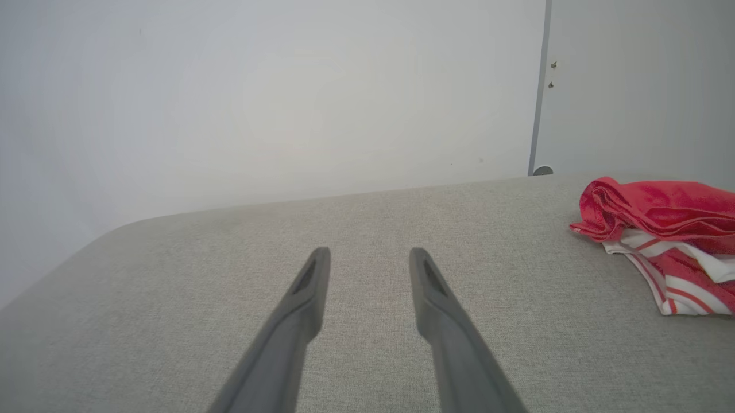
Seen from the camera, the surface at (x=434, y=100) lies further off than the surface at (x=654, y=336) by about 0.387 meters.
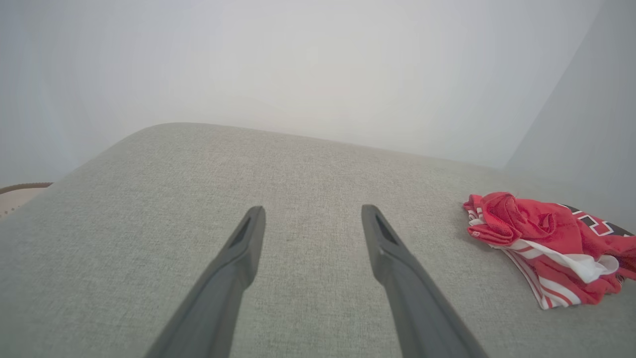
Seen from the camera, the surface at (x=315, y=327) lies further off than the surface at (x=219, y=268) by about 0.116 meters.
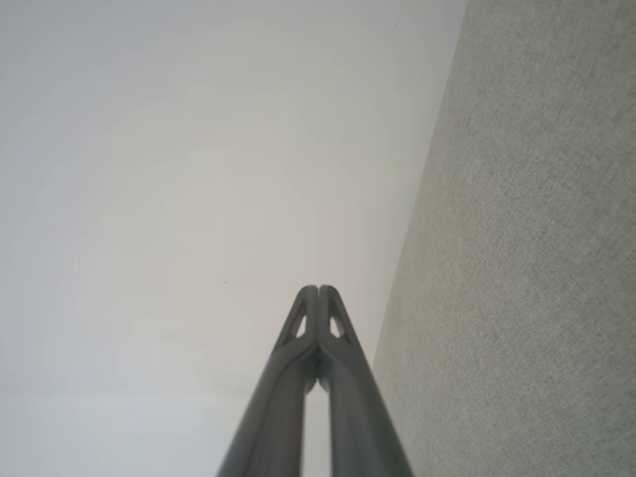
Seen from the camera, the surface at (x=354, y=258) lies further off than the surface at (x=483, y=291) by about 0.496 meters.
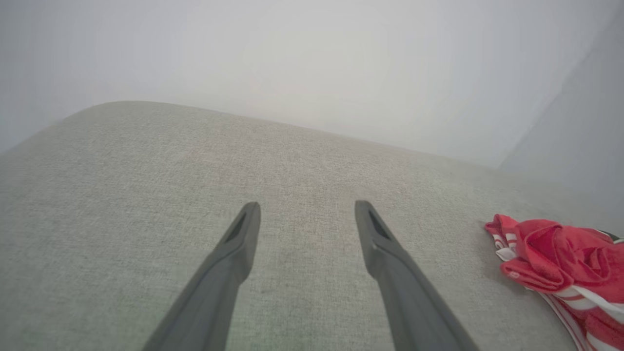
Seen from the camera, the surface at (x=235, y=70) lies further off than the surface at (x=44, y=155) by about 0.305 meters.
